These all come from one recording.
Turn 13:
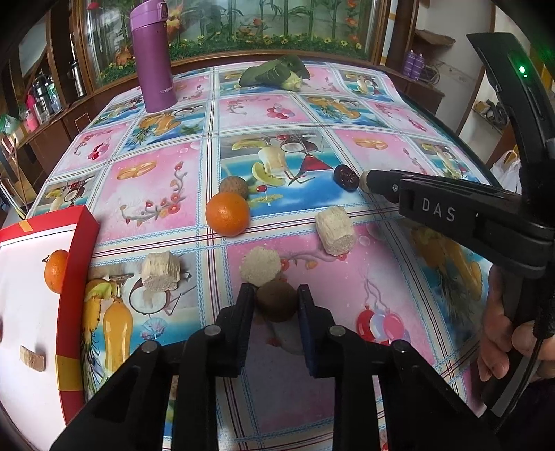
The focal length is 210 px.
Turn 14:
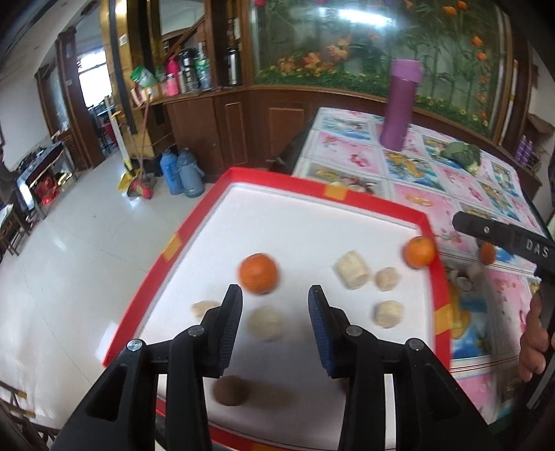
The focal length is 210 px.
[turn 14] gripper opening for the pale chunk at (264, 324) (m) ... 0.027
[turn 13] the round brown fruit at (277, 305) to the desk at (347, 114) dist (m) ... 0.320
